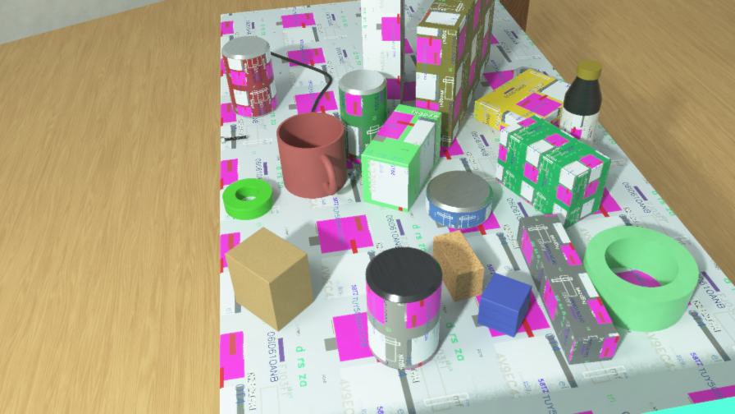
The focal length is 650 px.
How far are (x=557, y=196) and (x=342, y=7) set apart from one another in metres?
0.75

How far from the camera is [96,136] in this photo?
2.24 meters

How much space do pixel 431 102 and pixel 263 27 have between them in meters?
0.53

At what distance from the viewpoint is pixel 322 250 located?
0.80 m

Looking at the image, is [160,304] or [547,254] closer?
[547,254]

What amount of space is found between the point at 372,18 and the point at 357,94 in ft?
0.38

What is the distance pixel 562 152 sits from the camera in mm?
802

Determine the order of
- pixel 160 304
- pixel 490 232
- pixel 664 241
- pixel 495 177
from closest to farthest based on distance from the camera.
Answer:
pixel 664 241 < pixel 490 232 < pixel 495 177 < pixel 160 304

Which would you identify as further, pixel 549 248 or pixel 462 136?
pixel 462 136

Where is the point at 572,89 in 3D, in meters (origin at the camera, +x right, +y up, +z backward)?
(0.268, 0.154, -0.849)

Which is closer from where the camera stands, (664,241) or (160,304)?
(664,241)

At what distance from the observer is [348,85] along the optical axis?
870 mm

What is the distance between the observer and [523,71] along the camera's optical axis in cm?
110.7

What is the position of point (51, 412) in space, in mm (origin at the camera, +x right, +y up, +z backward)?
(-689, -448, -1412)

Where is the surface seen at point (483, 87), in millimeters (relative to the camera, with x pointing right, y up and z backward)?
(196, 201, -1092)

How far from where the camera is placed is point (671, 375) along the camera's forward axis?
0.65 m

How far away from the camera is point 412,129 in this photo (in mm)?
861

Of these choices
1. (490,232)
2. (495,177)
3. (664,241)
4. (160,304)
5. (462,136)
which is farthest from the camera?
(160,304)

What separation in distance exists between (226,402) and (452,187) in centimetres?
38.3

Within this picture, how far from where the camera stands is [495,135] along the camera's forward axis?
3.220 ft

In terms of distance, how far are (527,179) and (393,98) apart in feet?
0.80

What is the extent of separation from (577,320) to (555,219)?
0.15 m

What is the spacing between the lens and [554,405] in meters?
0.63
